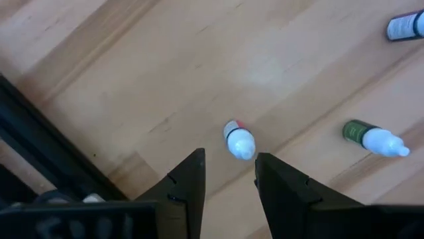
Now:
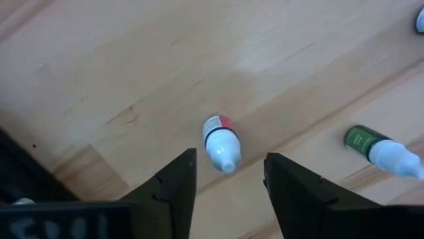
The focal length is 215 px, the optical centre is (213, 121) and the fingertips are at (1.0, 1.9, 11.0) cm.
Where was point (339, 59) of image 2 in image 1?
[328, 67]
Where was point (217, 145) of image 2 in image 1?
[235, 143]
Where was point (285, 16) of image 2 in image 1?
[280, 39]
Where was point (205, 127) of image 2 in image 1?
[225, 130]
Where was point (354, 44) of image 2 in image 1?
[339, 54]
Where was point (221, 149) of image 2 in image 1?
[239, 147]
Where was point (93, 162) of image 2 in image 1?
[138, 166]
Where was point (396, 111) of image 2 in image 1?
[385, 106]
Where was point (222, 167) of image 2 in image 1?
[243, 162]
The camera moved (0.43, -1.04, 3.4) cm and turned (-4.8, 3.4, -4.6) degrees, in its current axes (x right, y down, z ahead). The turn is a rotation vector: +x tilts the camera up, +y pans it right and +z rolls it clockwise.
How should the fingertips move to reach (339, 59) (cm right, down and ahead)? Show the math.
Match in image 1: (328, 67)
Lens distortion: small
Corrected for the turn = (328, 67) rotated by (4.8, -3.4, 4.6) degrees = (319, 58)
Disparity in x = 319 − 339 = -20 px
Pixels from centre = 319 − 213 = 106 px
Depth = (focal length × move right − pixels from centre × move ahead) / disparity = (215 × 0.43 − 106 × 3.4) / (-20) = (92.45 − 360.4) / (-20) = -267.95 / (-20) = 13.4 cm
Right of the camera = (x − centre x) × depth / focal length = (339 − 213) × 13.4 / 215 = 7.9 cm
Down from the camera = (y − centre y) × depth / focal length = (59 − 121) × 13.4 / 215 = -3.9 cm
From the fingertips = (right, down, depth) − fingertips = (7.9, -3.9, 13.4) − (1.0, 1.9, 11.0) = (6.9, -5.8, 2.4) cm
Would closing now pinch that exact spot? no
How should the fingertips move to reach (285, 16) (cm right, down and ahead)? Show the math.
Match in image 1: (280, 39)
Lens distortion: small
Corrected for the turn = (280, 39) rotated by (4.8, -3.4, 4.6) degrees = (275, 25)
Disparity in x = 275 − 285 = -10 px
Pixels from centre = 275 − 213 = 62 px
Depth = (focal length × move right − pixels from centre × move ahead) / disparity = (215 × 0.43 − 62 × 3.4) / (-10) = (92.45 − 210.8) / (-10) = -118.35 / (-10) = 11.8 cm
Right of the camera = (x − centre x) × depth / focal length = (285 − 213) × 11.8 / 215 = 4.0 cm
Down from the camera = (y − centre y) × depth / focal length = (16 − 121) × 11.8 / 215 = -5.8 cm
From the fingertips = (right, down, depth) − fingertips = (4.0, -5.8, 11.8) − (1.0, 1.9, 11.0) = (3.0, -7.7, 0.8) cm
Would closing now pinch that exact spot? no
